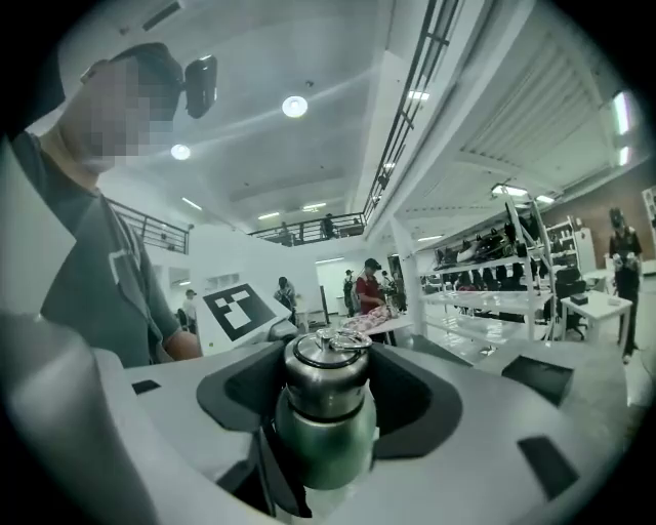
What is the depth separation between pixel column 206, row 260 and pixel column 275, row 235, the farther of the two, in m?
Around 2.30 m, I think.
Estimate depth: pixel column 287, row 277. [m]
3.84 m or so.
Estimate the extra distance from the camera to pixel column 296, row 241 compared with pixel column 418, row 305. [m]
Just about 3.31 m.
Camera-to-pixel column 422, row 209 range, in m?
I'd say 3.30 m.
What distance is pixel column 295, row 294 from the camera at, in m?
Around 3.74 m.
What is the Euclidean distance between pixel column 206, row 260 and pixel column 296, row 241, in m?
I'd say 3.23 m.
